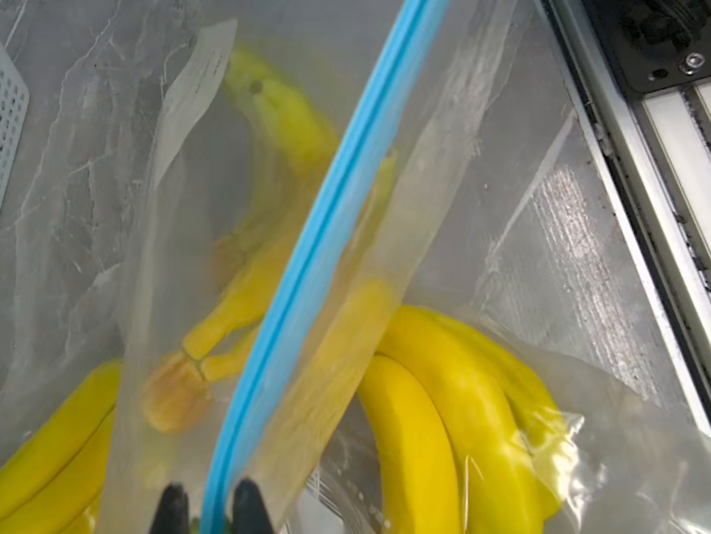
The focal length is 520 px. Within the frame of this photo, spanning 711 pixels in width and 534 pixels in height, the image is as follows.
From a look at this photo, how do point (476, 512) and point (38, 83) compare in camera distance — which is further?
point (38, 83)

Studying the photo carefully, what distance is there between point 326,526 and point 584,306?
205mm

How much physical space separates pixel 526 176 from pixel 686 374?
0.453 ft

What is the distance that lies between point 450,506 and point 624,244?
0.20 meters

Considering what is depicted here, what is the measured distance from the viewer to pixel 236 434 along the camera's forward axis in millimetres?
91

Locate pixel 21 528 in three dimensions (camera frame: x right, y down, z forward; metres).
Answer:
(-0.227, 0.170, 0.323)

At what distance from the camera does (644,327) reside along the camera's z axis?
14.84 inches

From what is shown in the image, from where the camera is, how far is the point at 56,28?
0.44m

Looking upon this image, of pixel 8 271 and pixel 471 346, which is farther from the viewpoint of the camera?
pixel 8 271

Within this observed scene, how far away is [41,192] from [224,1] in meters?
0.23

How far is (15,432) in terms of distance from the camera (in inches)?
14.87

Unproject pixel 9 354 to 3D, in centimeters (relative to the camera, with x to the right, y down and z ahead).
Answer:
(-29.2, 7.3, 38.9)

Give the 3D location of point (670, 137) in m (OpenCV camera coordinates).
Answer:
(0.193, -0.081, 0.396)

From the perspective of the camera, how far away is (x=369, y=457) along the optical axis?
0.30 metres

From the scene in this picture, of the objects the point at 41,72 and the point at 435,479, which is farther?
the point at 41,72

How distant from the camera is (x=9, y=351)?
389 millimetres

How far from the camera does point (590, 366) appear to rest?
13.79 inches

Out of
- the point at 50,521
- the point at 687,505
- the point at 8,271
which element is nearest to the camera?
the point at 687,505

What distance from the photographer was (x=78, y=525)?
0.33 meters

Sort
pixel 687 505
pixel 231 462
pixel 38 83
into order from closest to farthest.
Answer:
pixel 231 462
pixel 687 505
pixel 38 83

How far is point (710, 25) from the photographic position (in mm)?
396

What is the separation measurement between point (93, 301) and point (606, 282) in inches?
14.37

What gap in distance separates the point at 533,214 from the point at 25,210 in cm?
41.0
